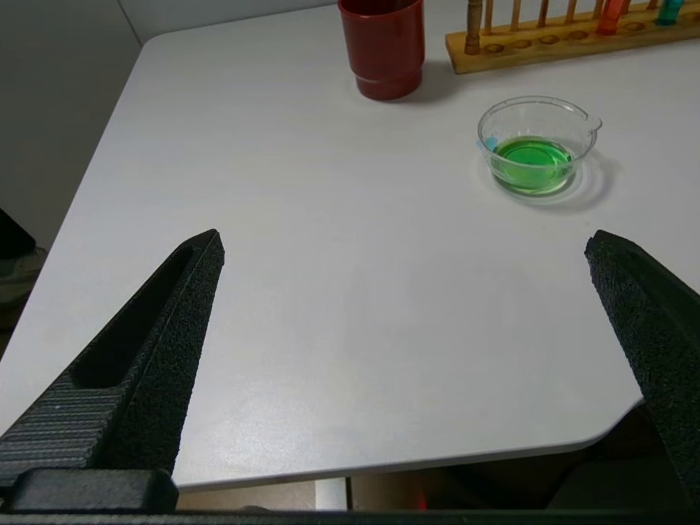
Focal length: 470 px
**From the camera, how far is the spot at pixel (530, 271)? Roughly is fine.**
33 centimetres

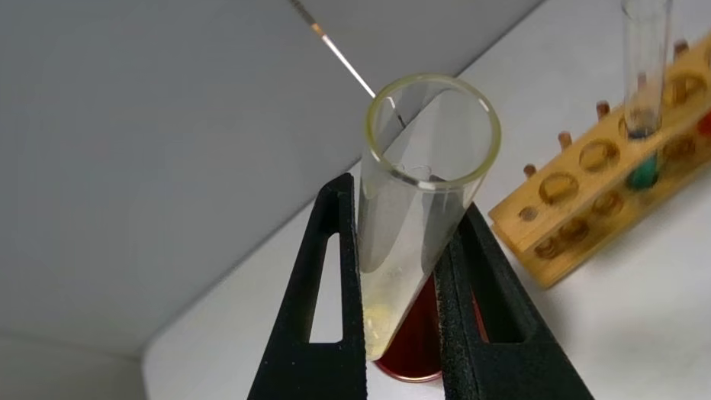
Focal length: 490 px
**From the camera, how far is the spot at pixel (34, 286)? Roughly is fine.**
45 centimetres

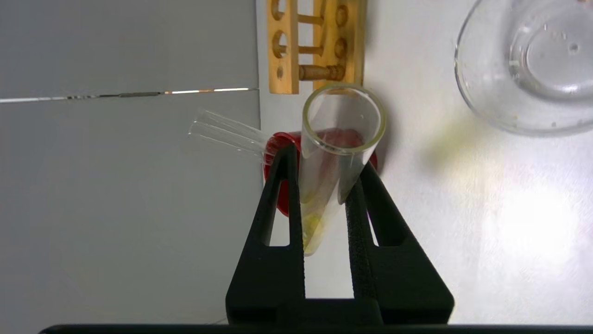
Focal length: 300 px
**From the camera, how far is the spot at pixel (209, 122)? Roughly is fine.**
45 centimetres

